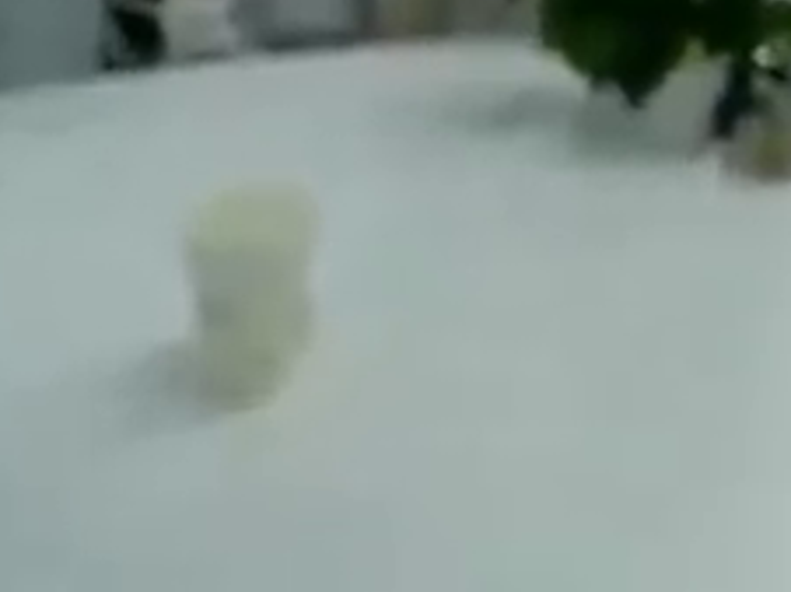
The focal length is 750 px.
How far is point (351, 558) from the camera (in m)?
0.260
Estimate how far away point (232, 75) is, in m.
1.049
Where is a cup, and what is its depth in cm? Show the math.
Pixel: (253, 236)
Edges: (194, 296), (309, 296)
Apparent size = 309 - 194 = 115 px
Physical size ≈ 5.3 cm
Distance = focal length × physical size / apparent size = 750 × 5.3 / 115 = 34.6 cm
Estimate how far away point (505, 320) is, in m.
0.433
